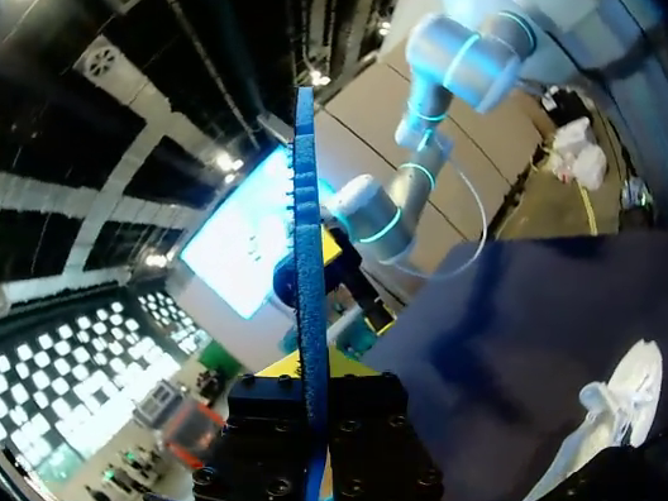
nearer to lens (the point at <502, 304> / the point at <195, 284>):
point at <502, 304>
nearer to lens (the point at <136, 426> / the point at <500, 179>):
point at <500, 179>
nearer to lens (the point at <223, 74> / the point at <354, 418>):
point at <354, 418>
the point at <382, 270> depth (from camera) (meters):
2.23
